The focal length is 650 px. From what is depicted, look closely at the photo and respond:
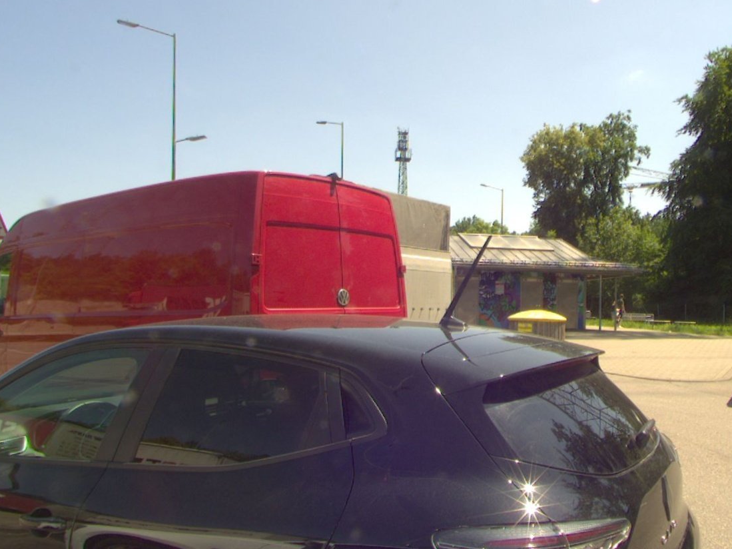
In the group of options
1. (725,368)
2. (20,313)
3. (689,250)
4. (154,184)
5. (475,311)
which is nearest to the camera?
(154,184)

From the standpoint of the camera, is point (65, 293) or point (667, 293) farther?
point (667, 293)

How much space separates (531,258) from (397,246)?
2344cm

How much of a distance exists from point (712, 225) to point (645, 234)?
1817 centimetres

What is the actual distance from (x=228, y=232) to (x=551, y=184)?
6001cm

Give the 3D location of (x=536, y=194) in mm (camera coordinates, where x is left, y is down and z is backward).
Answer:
(-17756, -7973, -66782)

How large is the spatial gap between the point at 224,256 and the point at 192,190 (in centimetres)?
75

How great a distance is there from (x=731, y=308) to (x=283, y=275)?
5104 cm

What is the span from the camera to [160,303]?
5.78 m

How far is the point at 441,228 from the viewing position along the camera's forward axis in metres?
9.40

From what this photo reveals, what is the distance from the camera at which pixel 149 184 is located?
242 inches

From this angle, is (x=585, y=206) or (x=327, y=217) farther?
(x=585, y=206)

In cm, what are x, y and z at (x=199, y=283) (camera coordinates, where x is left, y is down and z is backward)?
(131, 7, -547)

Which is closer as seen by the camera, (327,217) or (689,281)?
(327,217)

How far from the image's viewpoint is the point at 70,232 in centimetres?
710

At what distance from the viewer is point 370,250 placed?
592 cm

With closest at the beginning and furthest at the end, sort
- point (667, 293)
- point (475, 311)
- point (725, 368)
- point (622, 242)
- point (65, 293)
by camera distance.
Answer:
1. point (65, 293)
2. point (725, 368)
3. point (475, 311)
4. point (622, 242)
5. point (667, 293)

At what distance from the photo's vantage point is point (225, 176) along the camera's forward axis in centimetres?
545

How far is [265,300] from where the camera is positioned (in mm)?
5073

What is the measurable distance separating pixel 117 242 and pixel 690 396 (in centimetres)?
870

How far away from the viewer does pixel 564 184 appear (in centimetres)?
6299

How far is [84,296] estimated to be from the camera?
6.71m

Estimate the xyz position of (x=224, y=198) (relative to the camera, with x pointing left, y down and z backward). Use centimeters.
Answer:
(109, -57, -539)
